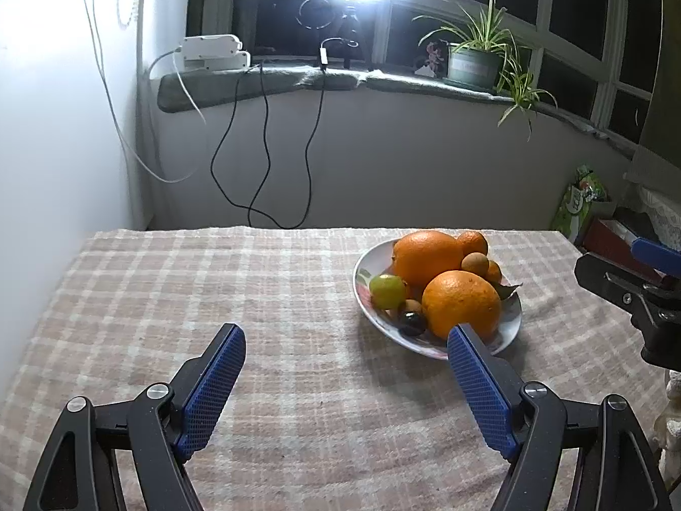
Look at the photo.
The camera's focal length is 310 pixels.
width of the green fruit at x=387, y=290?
approximately 1.3 in
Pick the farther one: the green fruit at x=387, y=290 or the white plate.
the white plate
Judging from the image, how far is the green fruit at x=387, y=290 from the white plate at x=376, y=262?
approximately 2.6 in
